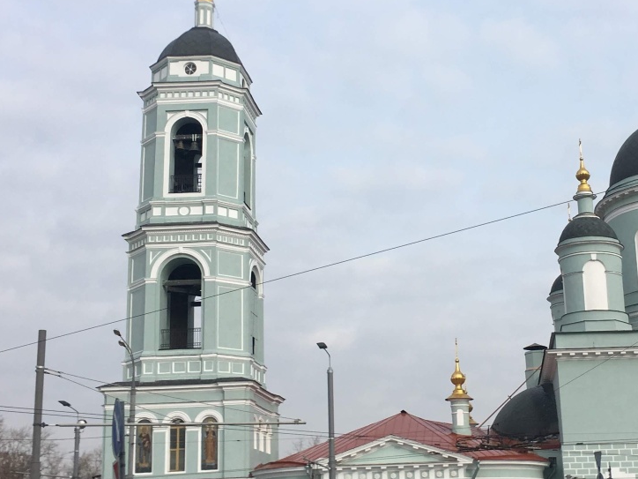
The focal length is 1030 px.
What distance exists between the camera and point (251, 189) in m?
46.3

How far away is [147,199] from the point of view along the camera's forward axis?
44.0m

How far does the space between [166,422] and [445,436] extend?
11.1m

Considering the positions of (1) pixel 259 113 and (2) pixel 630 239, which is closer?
(2) pixel 630 239

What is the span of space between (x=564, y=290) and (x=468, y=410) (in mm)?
8849

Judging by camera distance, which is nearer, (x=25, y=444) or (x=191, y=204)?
(x=191, y=204)

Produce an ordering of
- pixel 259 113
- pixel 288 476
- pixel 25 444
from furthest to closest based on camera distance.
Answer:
pixel 25 444 > pixel 259 113 > pixel 288 476

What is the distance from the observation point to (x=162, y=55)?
46.0 m

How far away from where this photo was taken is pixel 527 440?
41761 millimetres

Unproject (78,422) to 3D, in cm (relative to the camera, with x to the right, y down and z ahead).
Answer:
(-877, 672, 3944)

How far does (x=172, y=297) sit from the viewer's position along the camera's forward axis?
144 feet

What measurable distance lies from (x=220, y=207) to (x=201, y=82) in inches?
217

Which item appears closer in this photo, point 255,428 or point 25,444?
point 255,428

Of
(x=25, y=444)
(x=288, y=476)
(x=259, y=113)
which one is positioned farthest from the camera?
(x=25, y=444)

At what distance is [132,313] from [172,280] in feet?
6.83

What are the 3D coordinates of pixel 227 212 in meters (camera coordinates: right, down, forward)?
(-3.76, -1.15, 43.67)

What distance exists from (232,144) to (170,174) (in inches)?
112

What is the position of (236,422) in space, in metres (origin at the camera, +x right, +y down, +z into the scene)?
(-3.19, 7.22, 41.37)

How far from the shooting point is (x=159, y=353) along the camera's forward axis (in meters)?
42.2

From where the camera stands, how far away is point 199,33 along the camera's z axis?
46.6 m

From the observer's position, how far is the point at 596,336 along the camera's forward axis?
3575 cm

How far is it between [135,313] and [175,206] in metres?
4.64

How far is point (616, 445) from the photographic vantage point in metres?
34.8
